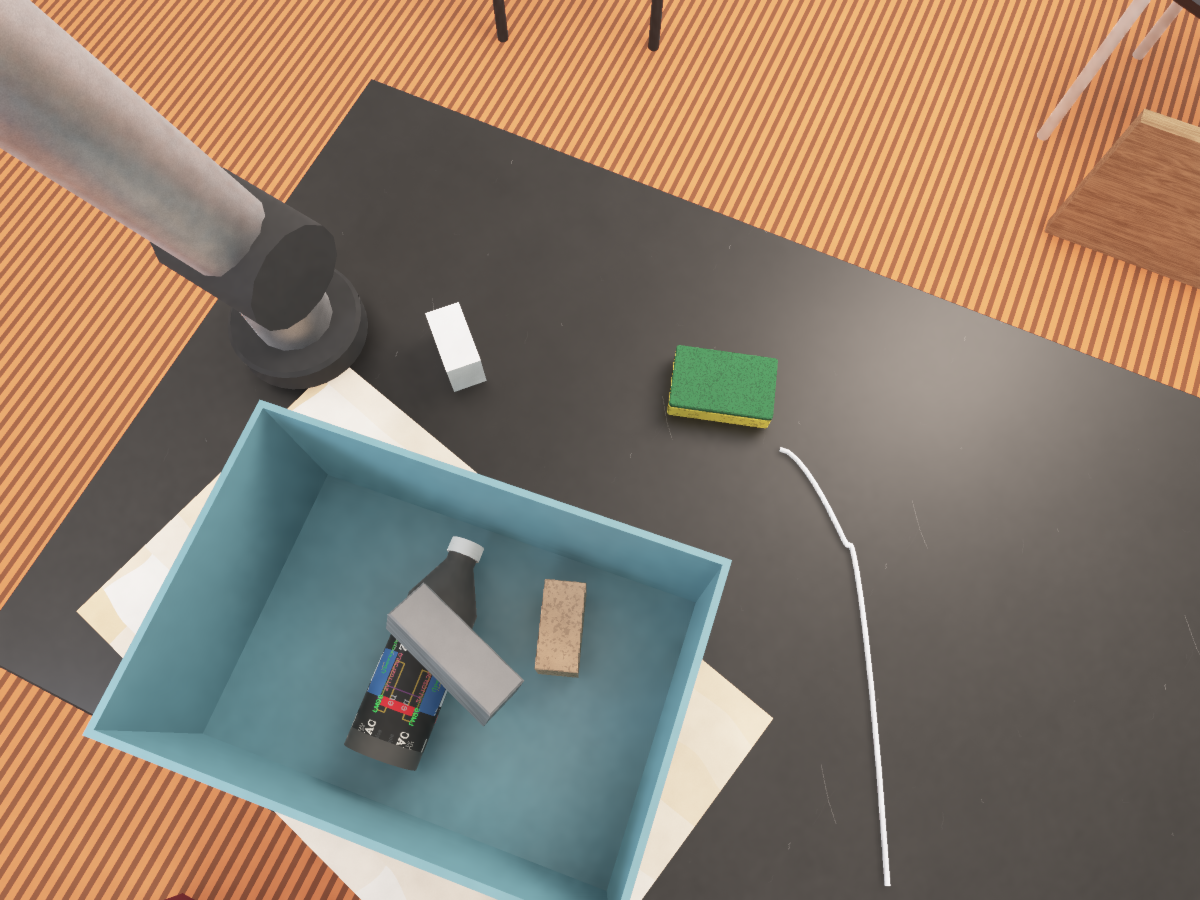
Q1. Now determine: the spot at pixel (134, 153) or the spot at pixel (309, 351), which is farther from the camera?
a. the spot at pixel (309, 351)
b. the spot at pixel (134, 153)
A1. a

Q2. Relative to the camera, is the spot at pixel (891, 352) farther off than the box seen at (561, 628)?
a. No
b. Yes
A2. b

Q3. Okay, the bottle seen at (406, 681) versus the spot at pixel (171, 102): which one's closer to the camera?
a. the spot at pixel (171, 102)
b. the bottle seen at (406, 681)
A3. b

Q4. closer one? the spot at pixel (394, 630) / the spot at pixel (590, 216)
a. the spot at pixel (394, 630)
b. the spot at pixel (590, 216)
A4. a

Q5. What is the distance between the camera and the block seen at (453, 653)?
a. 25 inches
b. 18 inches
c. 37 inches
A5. a

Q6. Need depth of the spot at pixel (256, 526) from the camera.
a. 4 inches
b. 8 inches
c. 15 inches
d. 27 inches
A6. d

